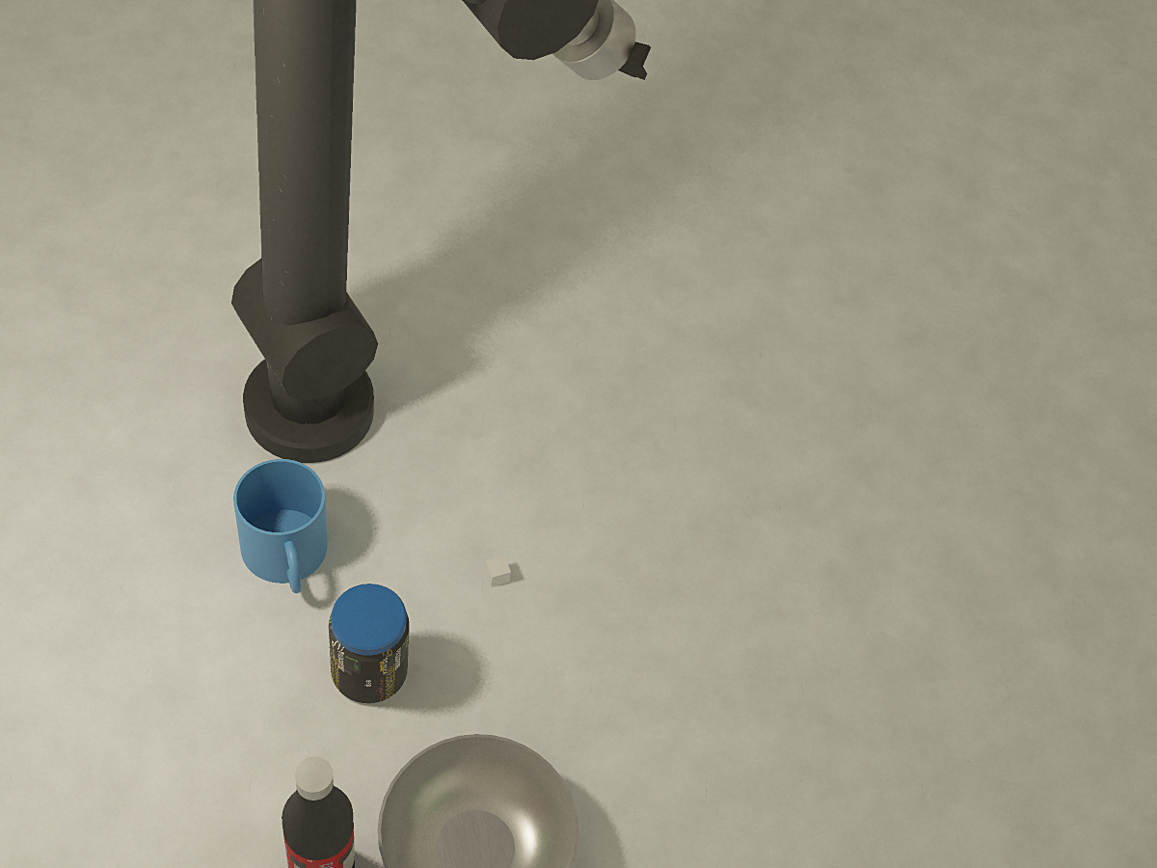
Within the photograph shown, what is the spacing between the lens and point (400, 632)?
1.403 metres

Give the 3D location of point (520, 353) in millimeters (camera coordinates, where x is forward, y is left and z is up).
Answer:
(1755, 68, 94)

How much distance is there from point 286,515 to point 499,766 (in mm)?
364

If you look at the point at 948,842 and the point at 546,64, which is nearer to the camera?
the point at 948,842

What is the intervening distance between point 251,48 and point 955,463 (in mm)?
1062

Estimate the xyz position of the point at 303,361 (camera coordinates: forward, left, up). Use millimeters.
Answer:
(1492, 274, 72)

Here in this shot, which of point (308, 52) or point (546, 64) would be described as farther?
point (546, 64)

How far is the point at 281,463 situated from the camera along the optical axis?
152.2 centimetres

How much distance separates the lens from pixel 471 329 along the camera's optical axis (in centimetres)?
176.7

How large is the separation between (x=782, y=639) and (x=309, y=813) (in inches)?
22.31

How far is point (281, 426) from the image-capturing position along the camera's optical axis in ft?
5.307

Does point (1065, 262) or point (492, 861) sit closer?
point (492, 861)

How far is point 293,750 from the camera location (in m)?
1.448

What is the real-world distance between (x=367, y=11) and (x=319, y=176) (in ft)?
2.690

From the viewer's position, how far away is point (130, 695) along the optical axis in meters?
1.462

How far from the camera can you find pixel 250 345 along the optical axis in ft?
5.636

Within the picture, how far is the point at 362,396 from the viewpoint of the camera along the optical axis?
165.2 centimetres
